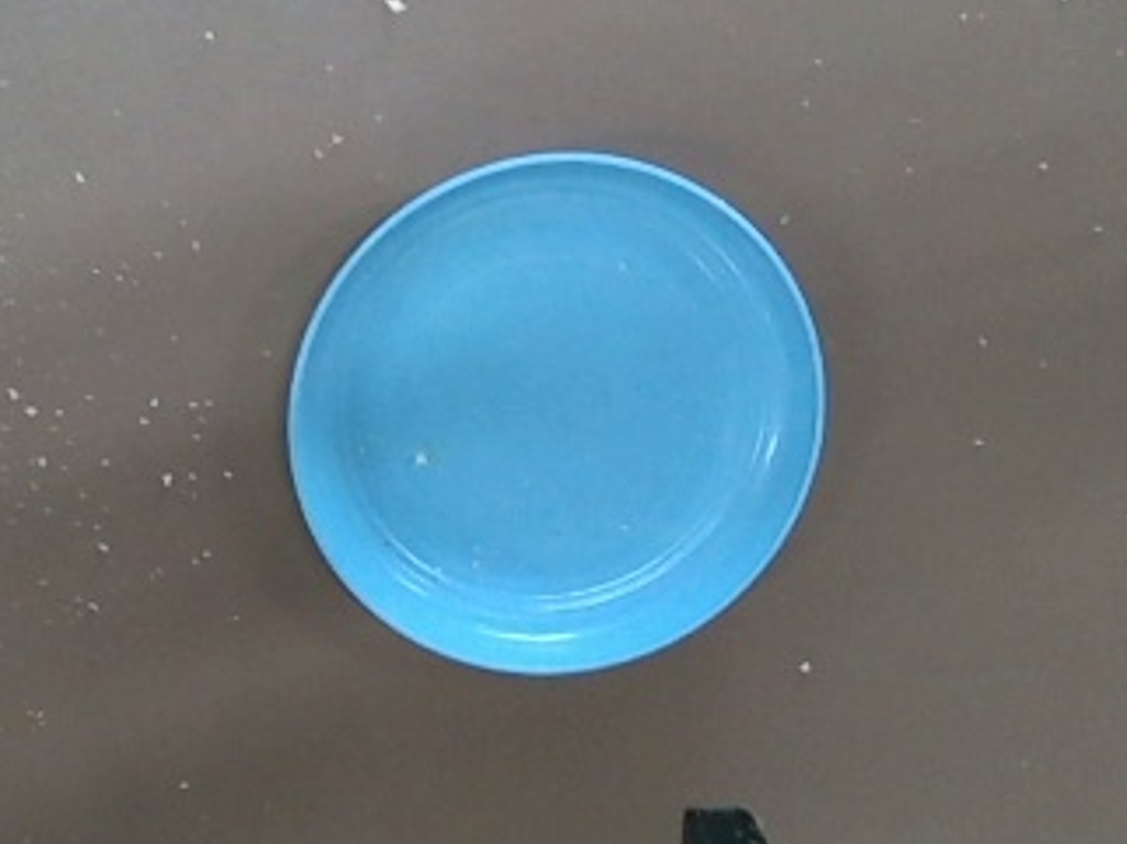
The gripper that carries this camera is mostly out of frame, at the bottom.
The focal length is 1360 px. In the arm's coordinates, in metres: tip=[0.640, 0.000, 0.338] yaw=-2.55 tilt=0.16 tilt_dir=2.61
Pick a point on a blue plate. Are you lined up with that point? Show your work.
Blue plate: pixel (558, 390)
Where the gripper would land: (277, 280)
Error right in the picture ~ 0.103 m
Error up in the picture ~ -0.045 m
Picture right, in the arm's axes = (cos(yaw), sin(yaw)) = (cos(-2.55), sin(-2.55)) = (-0.830, -0.558)
Picture up, in the arm's axes = (-sin(yaw), cos(yaw)) = (0.558, -0.830)
Move = error right * picture right + error up * picture up = 0.103 * (-0.830, -0.558) + (-0.045) * (0.558, -0.830) = (-0.111, -0.020) m
Goal = tip + move = (0.640, 0.000) + (-0.111, -0.020) = (0.529, -0.020) m
Distance to move = sqrt((-0.111)**2 + (-0.020)**2) = 0.113 m
Lined up (within 0.02 m)? 0.113 >= 0.02, so no
